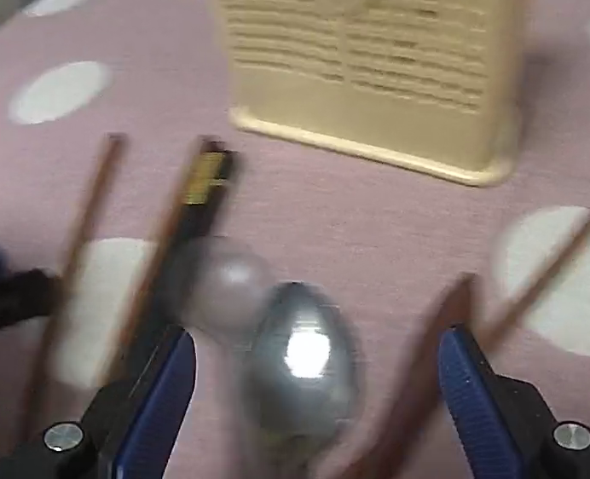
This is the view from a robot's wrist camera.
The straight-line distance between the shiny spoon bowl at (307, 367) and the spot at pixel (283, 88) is 13.3 cm.
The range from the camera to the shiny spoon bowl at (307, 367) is 15.8 cm.
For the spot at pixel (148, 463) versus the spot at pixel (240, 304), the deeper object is the spot at pixel (240, 304).
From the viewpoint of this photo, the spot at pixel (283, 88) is 23.4 cm away.
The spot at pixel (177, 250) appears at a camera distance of 20.4 cm.
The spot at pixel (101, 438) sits 7.7 cm from the camera.
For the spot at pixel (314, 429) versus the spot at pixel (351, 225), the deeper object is the spot at pixel (351, 225).
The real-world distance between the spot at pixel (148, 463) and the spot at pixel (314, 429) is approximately 7.8 cm.
